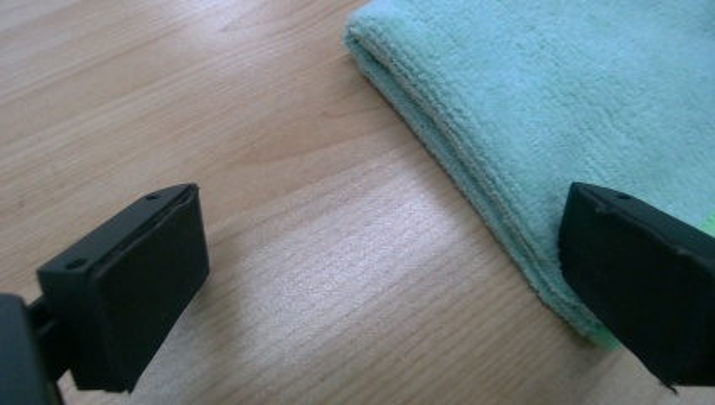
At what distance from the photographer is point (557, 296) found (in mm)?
93

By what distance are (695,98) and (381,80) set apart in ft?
0.29

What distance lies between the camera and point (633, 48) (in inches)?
4.42

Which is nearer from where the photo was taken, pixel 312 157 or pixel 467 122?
pixel 467 122

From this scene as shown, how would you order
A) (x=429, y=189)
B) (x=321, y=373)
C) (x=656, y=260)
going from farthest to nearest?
(x=429, y=189) → (x=321, y=373) → (x=656, y=260)

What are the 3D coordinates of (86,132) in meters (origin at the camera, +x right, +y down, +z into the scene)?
(-0.086, -0.022, 0.116)

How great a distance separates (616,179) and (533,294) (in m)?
0.04

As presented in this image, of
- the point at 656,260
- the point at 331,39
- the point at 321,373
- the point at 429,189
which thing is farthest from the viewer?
the point at 331,39

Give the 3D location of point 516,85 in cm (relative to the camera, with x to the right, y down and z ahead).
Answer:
(4.2, -3.0, 9.5)

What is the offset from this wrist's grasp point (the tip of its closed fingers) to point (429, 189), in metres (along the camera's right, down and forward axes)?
(0.011, -0.010, -0.003)

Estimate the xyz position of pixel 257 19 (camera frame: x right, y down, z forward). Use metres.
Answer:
(-0.038, -0.069, 0.138)

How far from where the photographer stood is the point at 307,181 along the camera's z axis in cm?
11.0

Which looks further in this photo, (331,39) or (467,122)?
(331,39)

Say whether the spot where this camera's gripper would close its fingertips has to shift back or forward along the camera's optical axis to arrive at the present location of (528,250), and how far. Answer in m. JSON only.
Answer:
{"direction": "back", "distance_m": 0.019}

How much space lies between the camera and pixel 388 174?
11.1cm

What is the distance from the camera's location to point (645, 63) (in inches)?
4.36

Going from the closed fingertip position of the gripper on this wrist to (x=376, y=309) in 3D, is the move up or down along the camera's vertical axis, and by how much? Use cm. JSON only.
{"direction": "down", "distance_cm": 2.1}

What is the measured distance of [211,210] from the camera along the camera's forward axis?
105mm

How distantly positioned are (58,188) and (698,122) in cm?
18.3

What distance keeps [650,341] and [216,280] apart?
95 millimetres

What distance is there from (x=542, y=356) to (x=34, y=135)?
0.531 feet

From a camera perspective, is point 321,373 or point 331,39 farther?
point 331,39

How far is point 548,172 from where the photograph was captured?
89 mm

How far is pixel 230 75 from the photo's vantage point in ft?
0.41

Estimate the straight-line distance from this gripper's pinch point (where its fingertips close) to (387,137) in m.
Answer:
0.03

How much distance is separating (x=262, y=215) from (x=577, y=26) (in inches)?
4.13

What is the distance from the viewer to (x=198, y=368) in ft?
0.29
